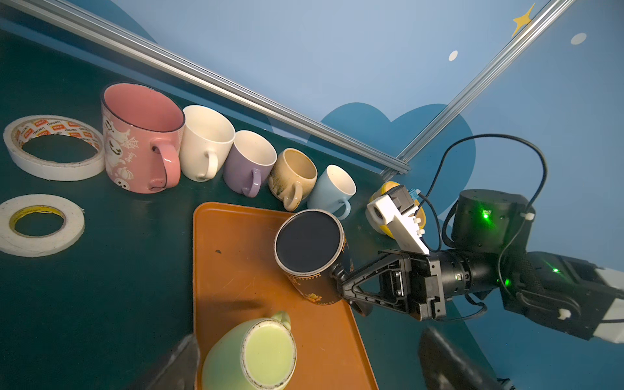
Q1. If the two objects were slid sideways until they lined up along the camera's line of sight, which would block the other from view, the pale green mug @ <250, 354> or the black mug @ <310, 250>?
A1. the pale green mug

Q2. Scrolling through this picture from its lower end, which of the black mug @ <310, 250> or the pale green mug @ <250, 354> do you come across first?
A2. the pale green mug

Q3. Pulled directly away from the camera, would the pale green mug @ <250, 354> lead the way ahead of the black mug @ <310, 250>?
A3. no

